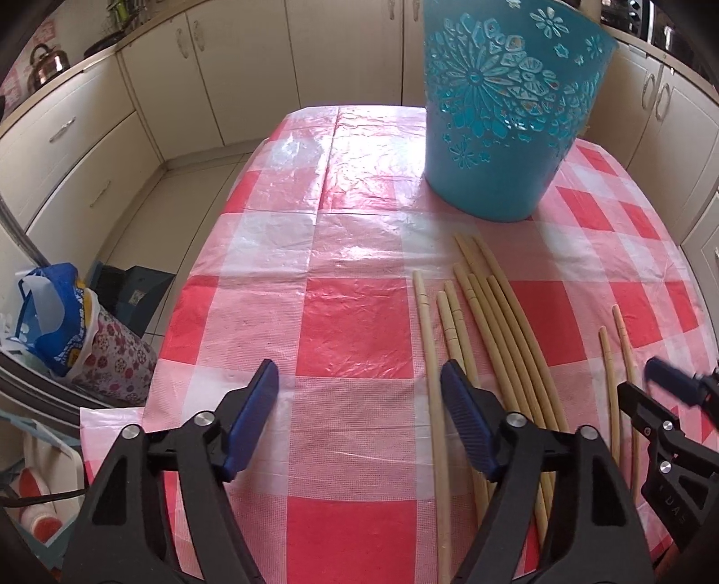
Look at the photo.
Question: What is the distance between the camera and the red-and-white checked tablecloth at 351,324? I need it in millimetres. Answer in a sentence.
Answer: The estimated depth of the red-and-white checked tablecloth at 351,324 from the camera is 138 mm.

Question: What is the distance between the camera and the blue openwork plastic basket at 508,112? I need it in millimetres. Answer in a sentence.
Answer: The estimated depth of the blue openwork plastic basket at 508,112 from the camera is 106 mm.

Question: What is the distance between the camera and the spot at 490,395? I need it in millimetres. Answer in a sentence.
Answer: The estimated depth of the spot at 490,395 from the camera is 87 mm.

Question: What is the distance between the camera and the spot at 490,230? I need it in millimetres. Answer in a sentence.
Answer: The estimated depth of the spot at 490,230 from the camera is 173 mm.

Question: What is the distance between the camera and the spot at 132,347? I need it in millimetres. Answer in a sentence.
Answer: The estimated depth of the spot at 132,347 from the camera is 465 mm.

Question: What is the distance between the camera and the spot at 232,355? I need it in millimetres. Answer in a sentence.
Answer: The estimated depth of the spot at 232,355 from the camera is 128 mm.

